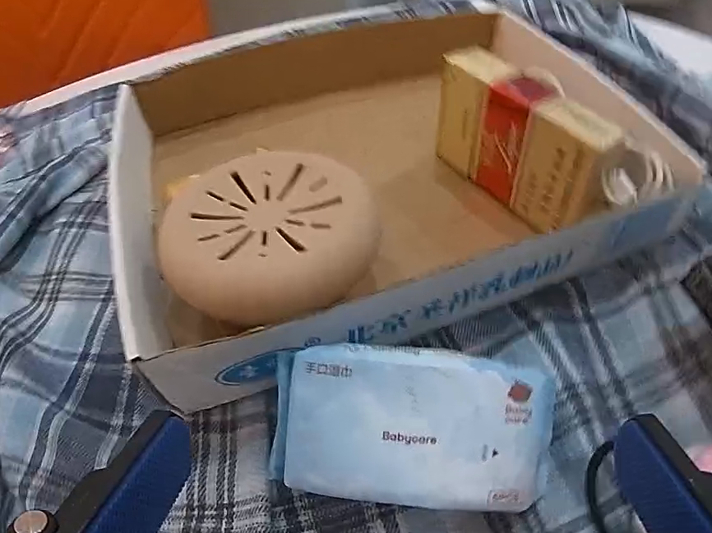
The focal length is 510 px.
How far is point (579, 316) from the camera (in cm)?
19.1
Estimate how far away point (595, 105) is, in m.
0.251
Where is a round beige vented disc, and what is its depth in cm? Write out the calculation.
Position in the image: (266, 238)
Endpoints: (162, 273), (372, 201)
Apparent size = sqrt((372 - 162)^2 + (273 - 201)^2) = 222 px
Physical size: about 7.7 cm
Depth = focal length * physical size / apparent size = 510 * 7.7 / 222 = 17.7 cm
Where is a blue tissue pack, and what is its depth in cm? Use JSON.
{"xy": [417, 427], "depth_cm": 13.6}
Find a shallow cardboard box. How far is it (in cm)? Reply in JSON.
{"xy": [353, 94], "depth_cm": 29.2}
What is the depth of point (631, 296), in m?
0.198
